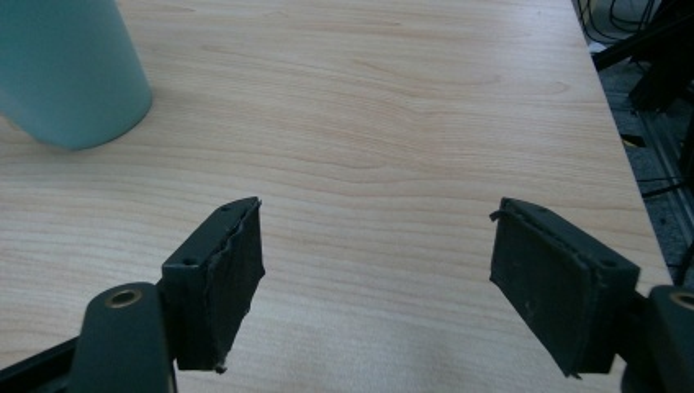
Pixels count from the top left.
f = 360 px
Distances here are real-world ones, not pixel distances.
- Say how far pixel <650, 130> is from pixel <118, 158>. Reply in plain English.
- They're about 155.4cm apart.
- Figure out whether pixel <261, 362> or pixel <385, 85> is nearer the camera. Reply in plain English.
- Pretty sure it's pixel <261, 362>.
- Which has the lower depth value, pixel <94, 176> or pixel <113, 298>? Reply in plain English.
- pixel <113, 298>
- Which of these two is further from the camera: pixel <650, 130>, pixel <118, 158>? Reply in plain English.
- Pixel <650, 130>.
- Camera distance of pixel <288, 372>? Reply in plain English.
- Close to 12.8cm.
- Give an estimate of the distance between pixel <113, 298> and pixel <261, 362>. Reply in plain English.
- They're about 8.0cm apart.
